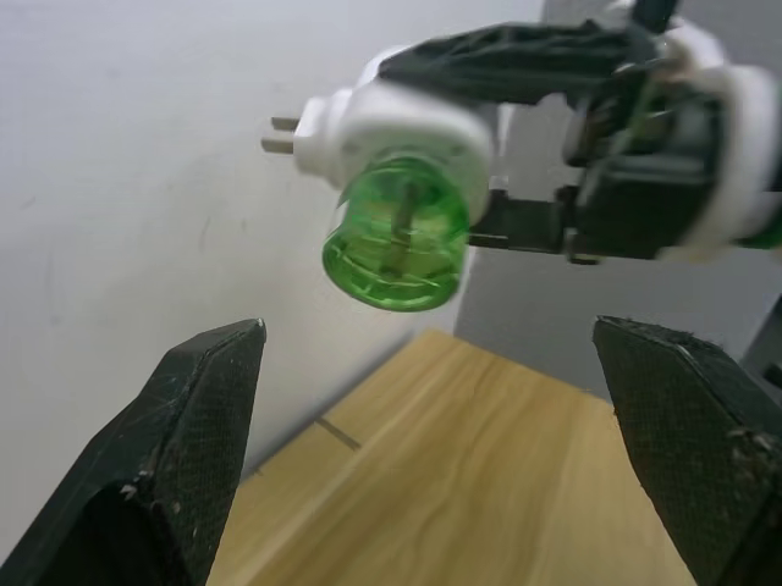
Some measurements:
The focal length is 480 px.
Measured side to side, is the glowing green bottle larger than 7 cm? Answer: No
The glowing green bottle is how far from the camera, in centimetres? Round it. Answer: 12 cm from the camera.
